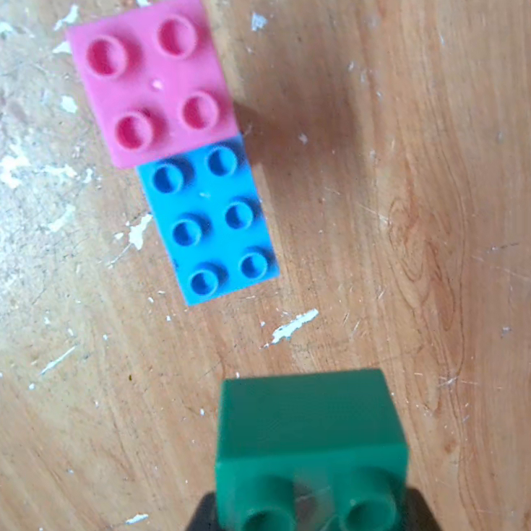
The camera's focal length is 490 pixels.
* **Euclidean distance the multicoloured stacked-brick assembly at (146,54) to the green lego brick at (309,451):** 8.9cm
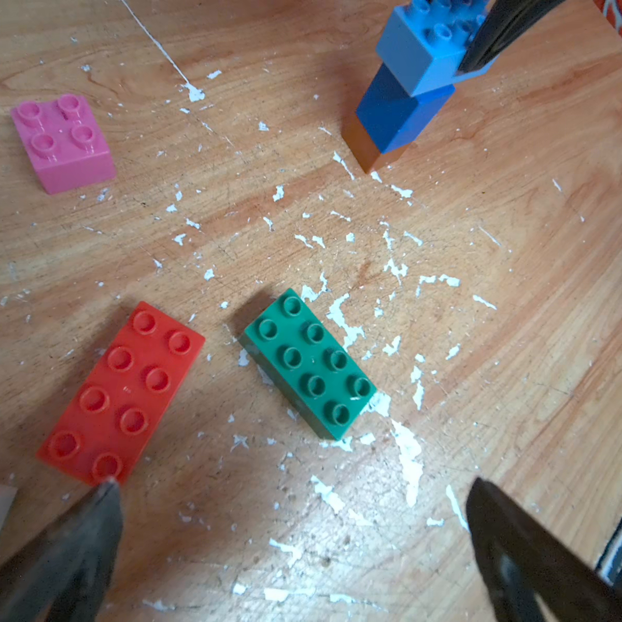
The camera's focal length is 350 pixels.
* **Euclidean distance the green brick at (289,342) to the light blue brick at (427,35):** 14.9cm
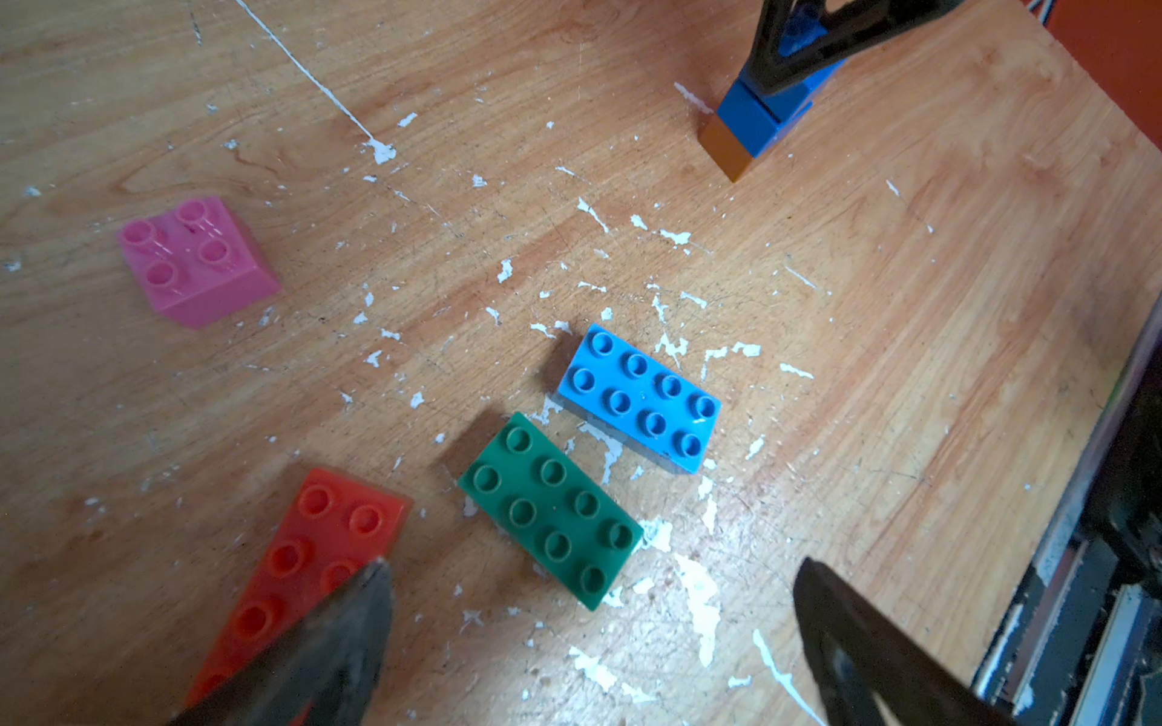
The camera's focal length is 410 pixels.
* **Euclidean distance the green brick at (522,480) to the pink square at (195,258):** 13.4cm
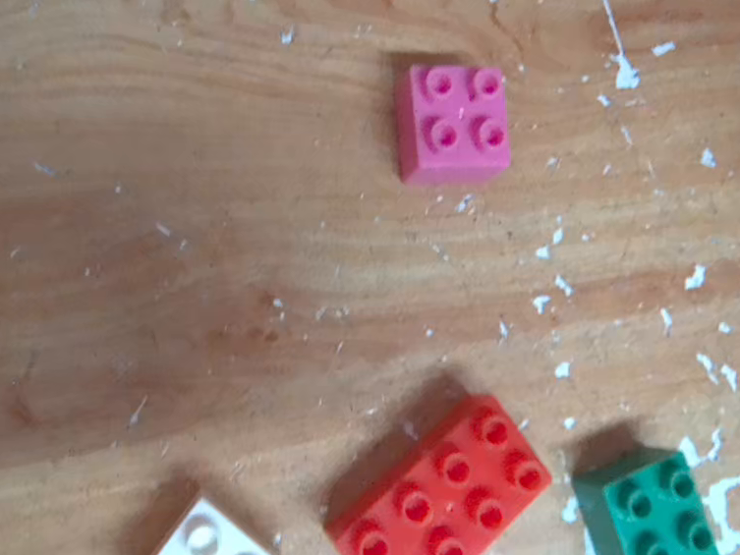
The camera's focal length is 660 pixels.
* **Euclidean distance the pink square at (454,111) to the green brick at (644,513):** 13.2cm
